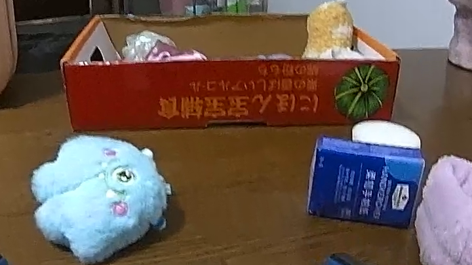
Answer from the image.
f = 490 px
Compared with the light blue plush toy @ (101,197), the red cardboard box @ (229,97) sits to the right in the photo.
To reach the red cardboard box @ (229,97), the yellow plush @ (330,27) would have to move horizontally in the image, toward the left.
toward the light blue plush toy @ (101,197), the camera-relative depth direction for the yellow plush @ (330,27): closer
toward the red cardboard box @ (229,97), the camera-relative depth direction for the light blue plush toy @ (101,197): farther
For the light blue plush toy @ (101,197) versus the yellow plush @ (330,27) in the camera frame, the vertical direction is down.
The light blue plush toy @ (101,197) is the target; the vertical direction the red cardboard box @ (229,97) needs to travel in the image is down.
